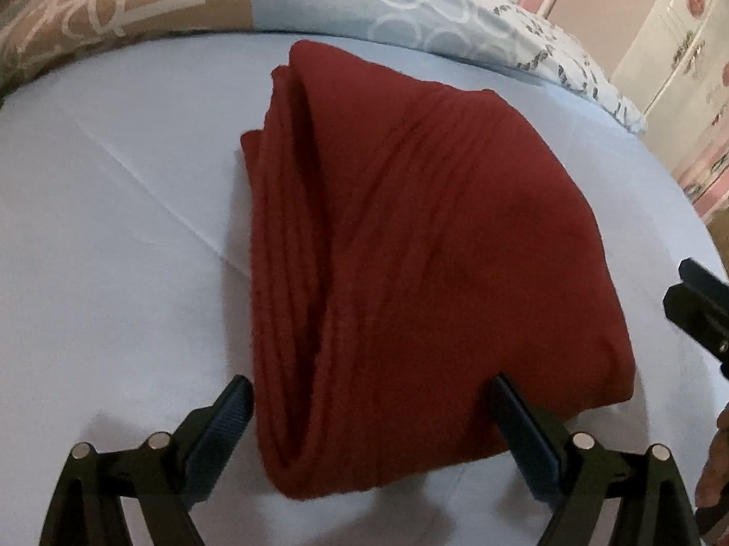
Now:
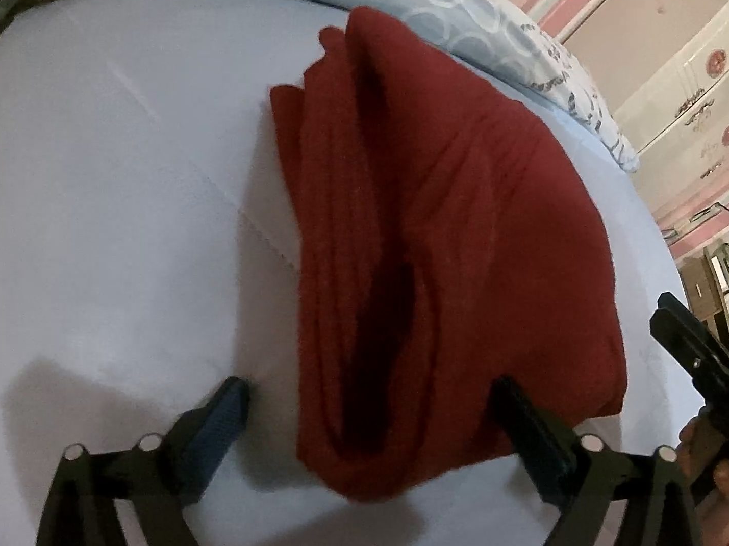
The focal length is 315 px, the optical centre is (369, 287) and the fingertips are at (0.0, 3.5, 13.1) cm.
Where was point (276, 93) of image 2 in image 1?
[245, 140]
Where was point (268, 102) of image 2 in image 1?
[240, 149]
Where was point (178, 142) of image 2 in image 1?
[164, 202]
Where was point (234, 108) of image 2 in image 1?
[211, 160]
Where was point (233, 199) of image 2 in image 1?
[216, 246]
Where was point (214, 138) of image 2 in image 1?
[195, 193]
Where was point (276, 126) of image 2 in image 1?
[248, 172]
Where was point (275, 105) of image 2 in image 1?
[246, 152]
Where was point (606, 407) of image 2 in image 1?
[607, 396]
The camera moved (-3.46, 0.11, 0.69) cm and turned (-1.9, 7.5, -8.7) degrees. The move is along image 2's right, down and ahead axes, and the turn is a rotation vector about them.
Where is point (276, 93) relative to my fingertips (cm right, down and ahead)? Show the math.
Same point in image 1: (245, 140)
Lens distortion: large, but it has little effect on this depth
With the camera's turn undone = (245, 140) rotated by (1.9, -7.5, 8.7) degrees = (219, 96)
Disparity in x = 219 - 276 = -57 px
Pixels from centre = 219 - 369 = -150 px
Depth = (focal length × move right - pixels from centre × move ahead) / disparity = (315 × (-3.46) - (-150) × 0.69) / (-57) = (-1089.9 - (-103.5)) / (-57) = -986.4 / (-57) = 17.3 cm
Right of the camera ≈ -6.1 cm
Down from the camera ≈ -12.8 cm
Offset = (right, down, depth) - fingertips = (-6.1, -12.8, 17.3) - (0.0, 3.5, 13.1) = (-6.1, -16.3, 4.2) cm
Would closing now pinch that exact spot? no
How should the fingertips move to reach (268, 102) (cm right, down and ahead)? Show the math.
Same point in image 1: (240, 149)
Lens distortion: large, but it has little effect on this depth
With the camera's turn undone = (240, 149) rotated by (1.9, -7.5, 8.7) degrees = (212, 105)
Disparity in x = 212 - 268 = -56 px
Pixels from centre = 212 - 369 = -157 px
Depth = (focal length × move right - pixels from centre × move ahead) / disparity = (315 × (-3.46) - (-157) × 0.69) / (-56) = (-1089.9 - (-108.33)) / (-56) = -981.57 / (-56) = 17.5 cm
Right of the camera ≈ -6.7 cm
Down from the camera ≈ -12.3 cm
Offset = (right, down, depth) - fingertips = (-6.7, -12.3, 17.5) - (0.0, 3.5, 13.1) = (-6.7, -15.8, 4.4) cm
Would closing now pinch that exact spot? no
